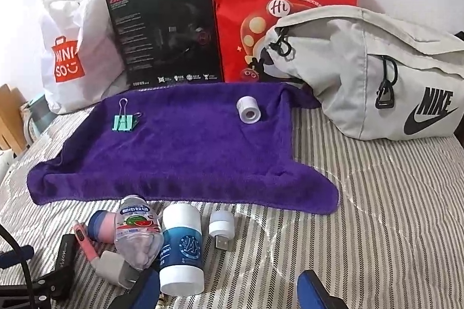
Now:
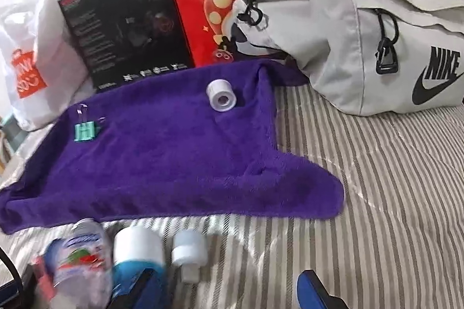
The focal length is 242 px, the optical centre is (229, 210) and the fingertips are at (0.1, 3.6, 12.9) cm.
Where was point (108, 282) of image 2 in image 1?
[157, 243]
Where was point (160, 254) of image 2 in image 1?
[199, 226]
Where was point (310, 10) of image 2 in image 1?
[330, 49]
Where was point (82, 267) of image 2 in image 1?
[139, 229]
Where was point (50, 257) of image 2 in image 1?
[92, 224]
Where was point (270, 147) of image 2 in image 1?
[287, 157]
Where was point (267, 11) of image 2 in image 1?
[295, 45]
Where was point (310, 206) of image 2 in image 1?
[313, 203]
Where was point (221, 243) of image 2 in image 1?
[244, 224]
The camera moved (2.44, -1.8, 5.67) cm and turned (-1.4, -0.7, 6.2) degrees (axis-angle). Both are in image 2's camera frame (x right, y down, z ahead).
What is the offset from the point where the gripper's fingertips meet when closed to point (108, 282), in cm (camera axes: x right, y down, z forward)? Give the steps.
Same point in image 1: (157, 243)
Lens distortion: too large to triangulate
Depth by eye ≈ 13.4 cm
Right of the camera ≈ -7.6 cm
Down from the camera ≈ 4.5 cm
Offset = (right, down, depth) - fingertips = (-7.6, 4.5, 13.4) - (0.1, 3.6, 12.9) = (-7.7, 0.9, 0.5) cm
Would closing now pinch that exact spot? no
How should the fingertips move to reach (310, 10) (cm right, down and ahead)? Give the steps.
Same point in image 1: (330, 49)
Lens distortion: too large to triangulate
Depth by eye ≈ 17.1 cm
Right of the camera ≈ 8.2 cm
Down from the camera ≈ -20.3 cm
Offset = (right, down, depth) - fingertips = (8.2, -20.3, 17.1) - (0.1, 3.6, 12.9) = (8.1, -23.9, 4.2) cm
Would closing now pinch that exact spot? no
